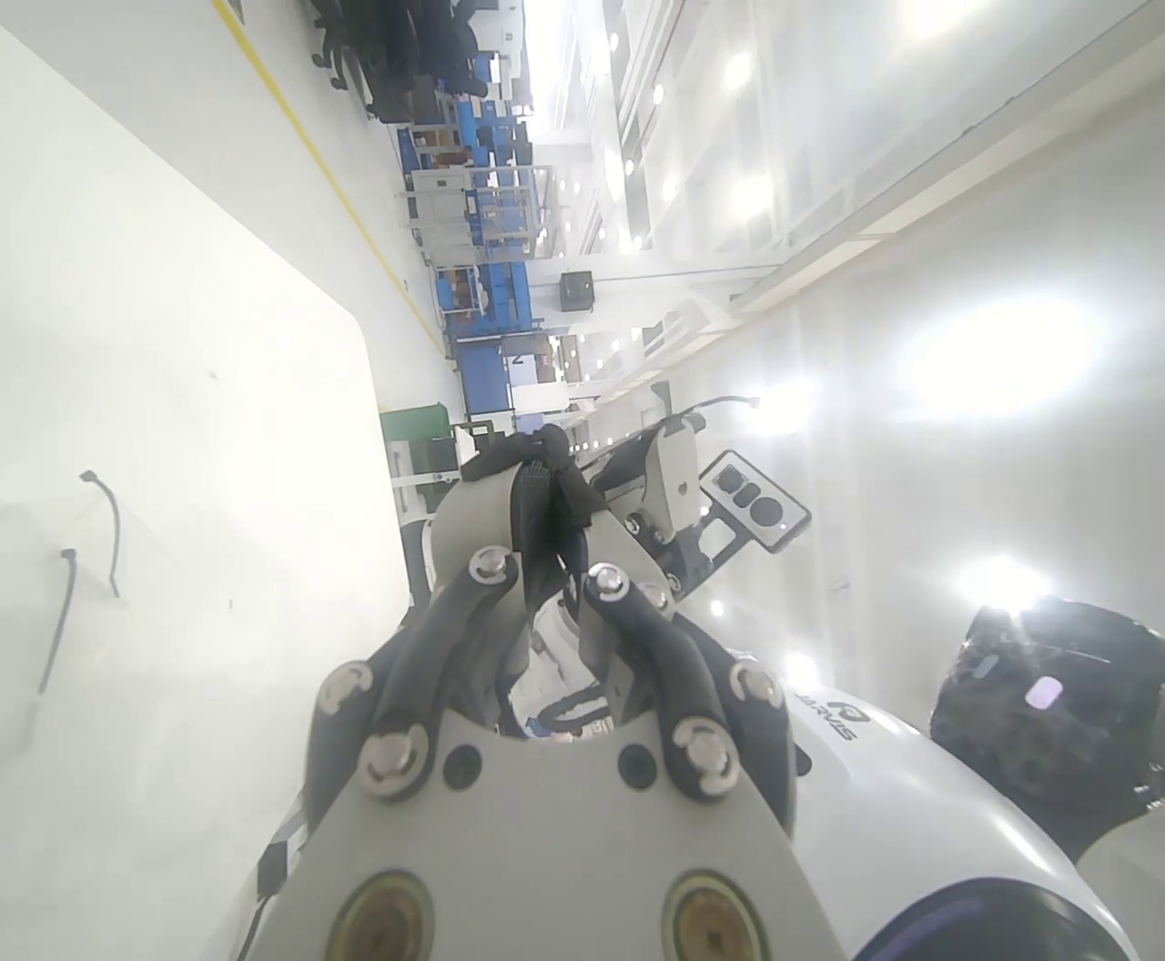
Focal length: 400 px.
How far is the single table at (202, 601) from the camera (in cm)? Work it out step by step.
Physical size ≈ 61.2 cm
Endpoints: (202, 194), (202, 946)
Apparent size = 946 - 194 = 752 px
Distance from the camera = focal length · physical size / apparent size = 400 · 61.2 / 752 = 32.6 cm
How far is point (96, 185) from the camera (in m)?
0.287
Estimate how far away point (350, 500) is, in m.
0.627
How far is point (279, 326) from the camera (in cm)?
49.7
